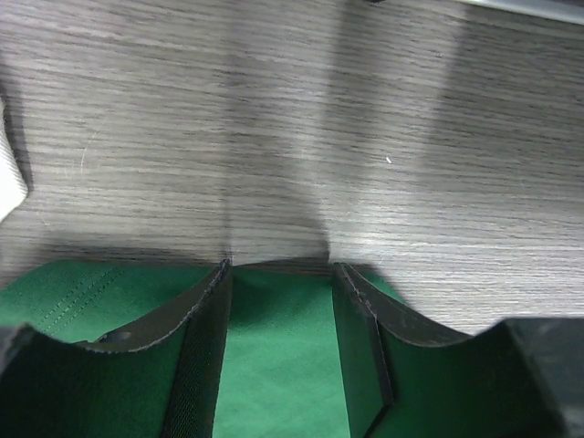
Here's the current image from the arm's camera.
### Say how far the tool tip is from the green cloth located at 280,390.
~8.8 cm

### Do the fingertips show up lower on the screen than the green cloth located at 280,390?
no

